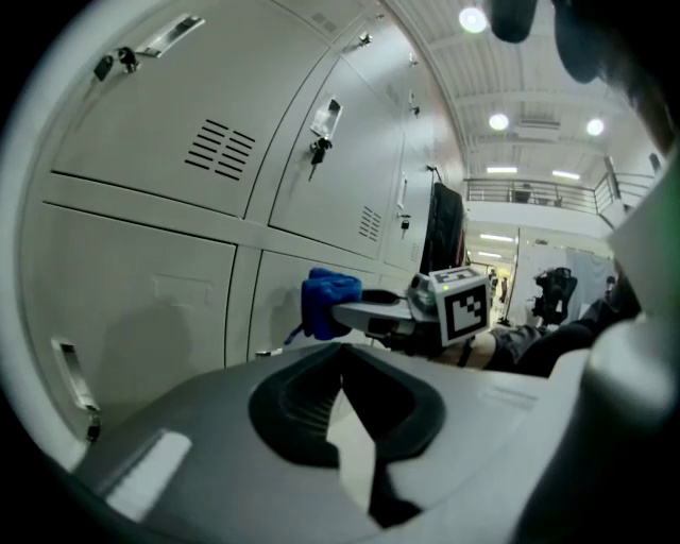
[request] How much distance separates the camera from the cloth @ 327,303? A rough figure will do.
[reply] 7 inches
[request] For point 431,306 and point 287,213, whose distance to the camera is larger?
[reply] point 287,213
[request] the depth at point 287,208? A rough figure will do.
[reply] 8 inches
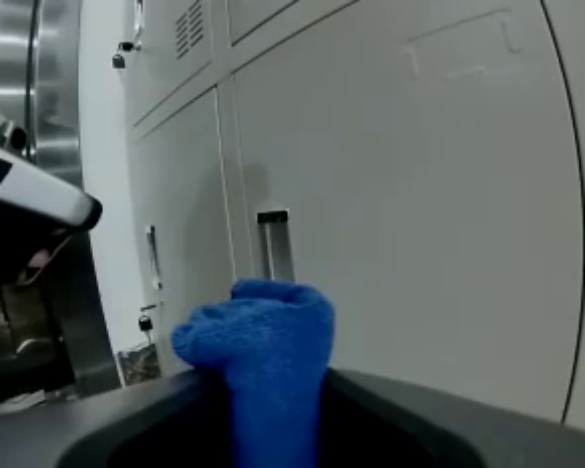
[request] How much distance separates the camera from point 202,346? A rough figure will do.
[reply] 3 inches
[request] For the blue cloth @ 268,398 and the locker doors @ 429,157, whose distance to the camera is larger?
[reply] the locker doors
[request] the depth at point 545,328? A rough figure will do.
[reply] 5 inches
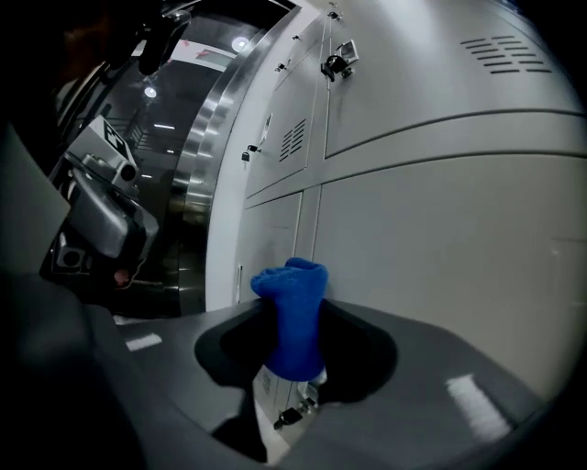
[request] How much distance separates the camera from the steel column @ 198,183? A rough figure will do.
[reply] 13 inches
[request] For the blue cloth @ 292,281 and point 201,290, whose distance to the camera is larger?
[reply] point 201,290
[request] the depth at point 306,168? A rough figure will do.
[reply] 6 inches
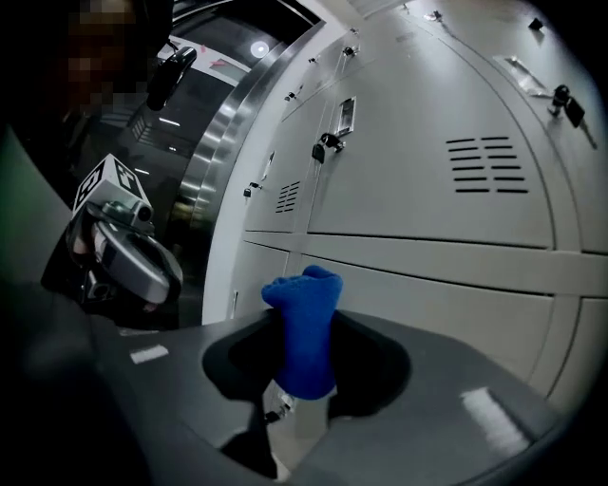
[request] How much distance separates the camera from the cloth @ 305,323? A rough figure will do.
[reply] 3 inches
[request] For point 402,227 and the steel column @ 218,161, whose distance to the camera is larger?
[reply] the steel column @ 218,161
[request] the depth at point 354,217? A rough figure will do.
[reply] 6 inches
